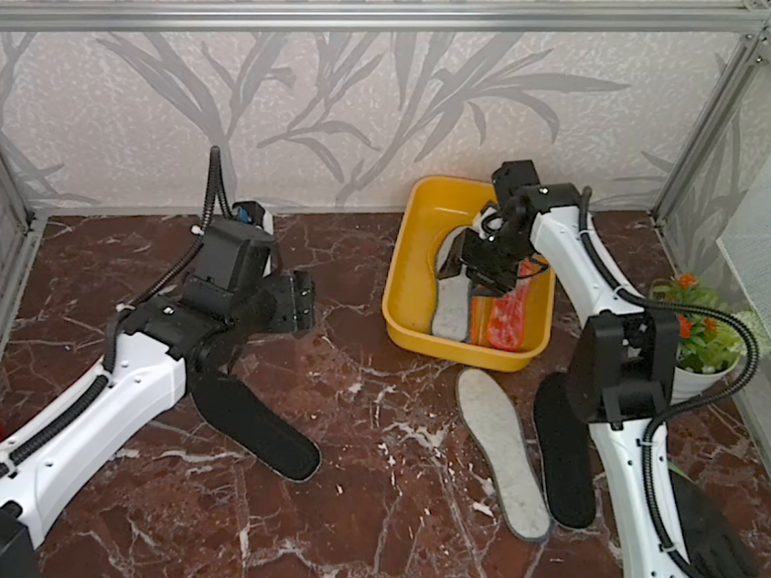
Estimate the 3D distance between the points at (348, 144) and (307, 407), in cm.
46.1
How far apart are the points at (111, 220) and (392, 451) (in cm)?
65.2
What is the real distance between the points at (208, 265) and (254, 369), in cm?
42.4
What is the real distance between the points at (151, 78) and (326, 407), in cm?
57.6
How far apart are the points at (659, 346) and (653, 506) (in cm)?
16.3
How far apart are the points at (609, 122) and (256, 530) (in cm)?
85.6
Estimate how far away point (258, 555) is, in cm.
84.6
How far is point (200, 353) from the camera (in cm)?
58.2
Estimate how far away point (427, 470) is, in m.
0.917
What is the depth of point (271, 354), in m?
1.042
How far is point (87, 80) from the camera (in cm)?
105.9
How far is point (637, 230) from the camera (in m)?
1.215
